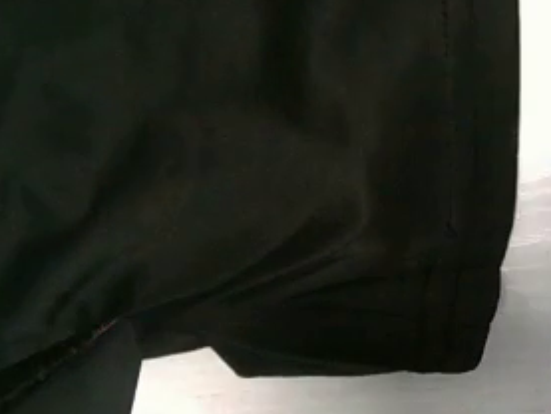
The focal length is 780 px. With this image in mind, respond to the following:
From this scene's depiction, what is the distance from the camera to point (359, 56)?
0.658ft

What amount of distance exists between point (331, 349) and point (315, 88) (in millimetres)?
72

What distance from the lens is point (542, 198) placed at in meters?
0.192

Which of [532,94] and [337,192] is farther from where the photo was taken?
[337,192]

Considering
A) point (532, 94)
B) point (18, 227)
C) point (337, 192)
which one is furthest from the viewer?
point (18, 227)

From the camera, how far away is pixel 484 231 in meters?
0.198

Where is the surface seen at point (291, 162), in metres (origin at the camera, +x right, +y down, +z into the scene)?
(0.005, -0.012, 0.212)

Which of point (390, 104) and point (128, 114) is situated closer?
point (390, 104)

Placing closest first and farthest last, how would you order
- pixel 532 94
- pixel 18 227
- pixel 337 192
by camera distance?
pixel 532 94
pixel 337 192
pixel 18 227

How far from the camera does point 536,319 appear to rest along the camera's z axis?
198 mm

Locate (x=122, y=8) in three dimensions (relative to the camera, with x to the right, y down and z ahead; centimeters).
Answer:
(-4.1, -5.3, 22.1)

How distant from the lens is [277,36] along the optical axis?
208 mm

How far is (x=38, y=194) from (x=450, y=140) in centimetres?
12.3

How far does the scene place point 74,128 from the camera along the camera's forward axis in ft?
0.764

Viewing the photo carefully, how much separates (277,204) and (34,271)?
0.082m

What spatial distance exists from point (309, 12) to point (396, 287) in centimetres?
7.5

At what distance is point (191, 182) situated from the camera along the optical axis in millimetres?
224

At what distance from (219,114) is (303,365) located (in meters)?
0.074

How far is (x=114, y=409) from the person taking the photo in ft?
0.464

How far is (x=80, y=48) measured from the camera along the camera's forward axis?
8.97 inches

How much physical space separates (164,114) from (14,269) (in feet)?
0.233

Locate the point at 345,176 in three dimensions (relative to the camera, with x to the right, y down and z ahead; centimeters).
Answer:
(1.9, -0.8, 20.7)
